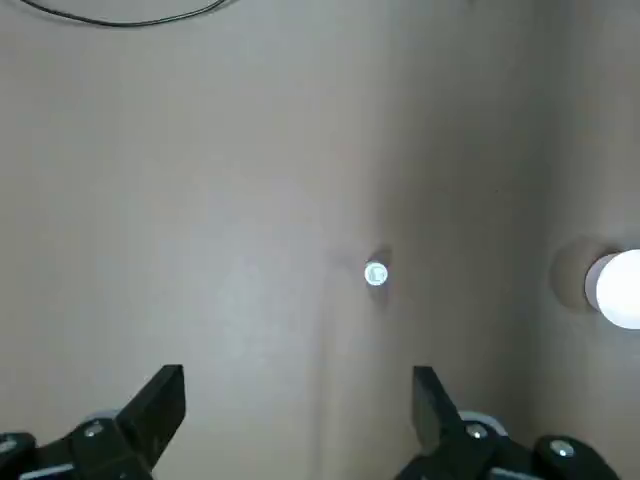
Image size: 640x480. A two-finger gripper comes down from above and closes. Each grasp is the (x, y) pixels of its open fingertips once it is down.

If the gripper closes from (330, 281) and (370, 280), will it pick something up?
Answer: No

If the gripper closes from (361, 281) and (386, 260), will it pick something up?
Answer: Yes

